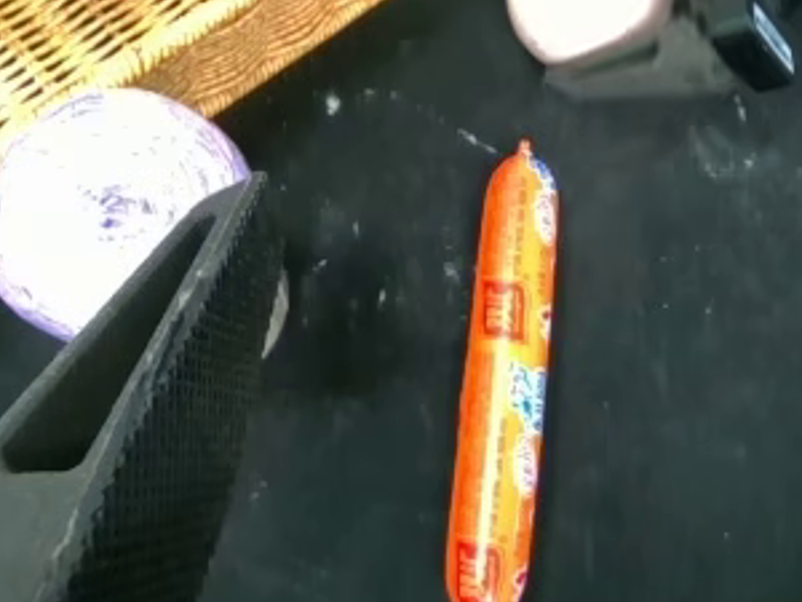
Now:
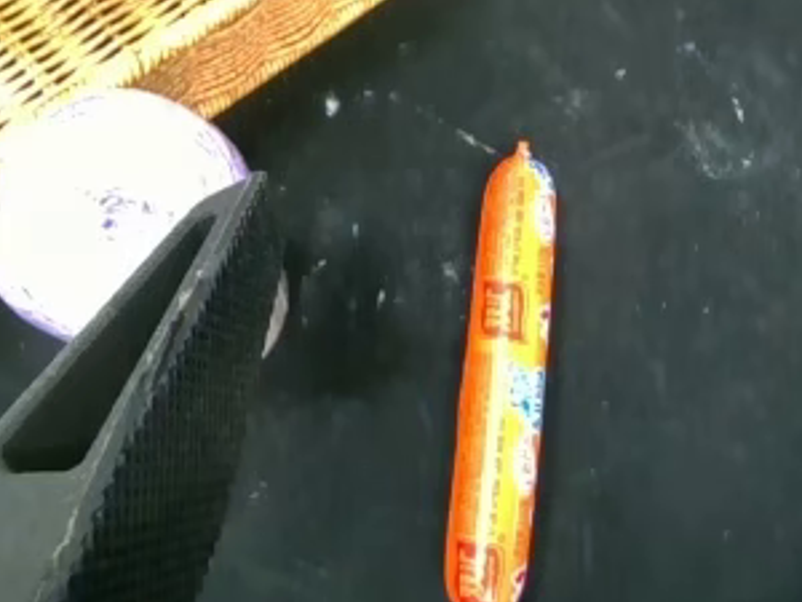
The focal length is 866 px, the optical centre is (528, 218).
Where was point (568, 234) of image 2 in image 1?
[569, 233]
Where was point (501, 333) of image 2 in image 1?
[502, 333]
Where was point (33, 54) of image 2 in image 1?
[33, 52]
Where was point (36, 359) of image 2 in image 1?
[36, 359]
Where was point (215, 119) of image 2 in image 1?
[215, 117]
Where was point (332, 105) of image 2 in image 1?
[333, 104]
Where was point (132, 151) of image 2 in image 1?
[133, 150]
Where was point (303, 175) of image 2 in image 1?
[304, 174]
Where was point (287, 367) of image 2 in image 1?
[287, 367]
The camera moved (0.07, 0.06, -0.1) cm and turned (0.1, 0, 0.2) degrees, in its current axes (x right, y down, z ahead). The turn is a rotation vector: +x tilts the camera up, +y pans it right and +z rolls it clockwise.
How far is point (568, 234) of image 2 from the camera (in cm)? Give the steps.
Match in image 1: (569, 233)
Lens distortion: small
Corrected for the turn = (569, 233) rotated by (-0.1, 0, -0.2) degrees = (569, 234)
Disparity in x = 569 - 568 = 1 px, too small to triangulate
Estimated depth: about 35.3 cm
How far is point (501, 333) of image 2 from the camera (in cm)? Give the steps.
Match in image 1: (502, 333)
Lens distortion: small
Corrected for the turn = (502, 333) rotated by (-0.1, 0, -0.2) degrees = (502, 335)
Disparity in y = 335 - 333 = 2 px, too small to triangulate
Estimated depth: about 30.7 cm
